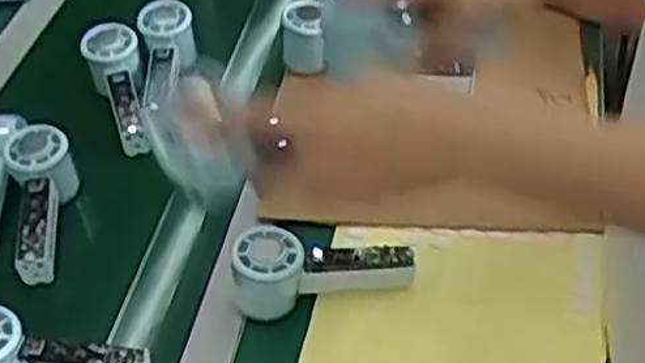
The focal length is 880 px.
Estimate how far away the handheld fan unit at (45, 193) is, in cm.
79.9
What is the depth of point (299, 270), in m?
0.70
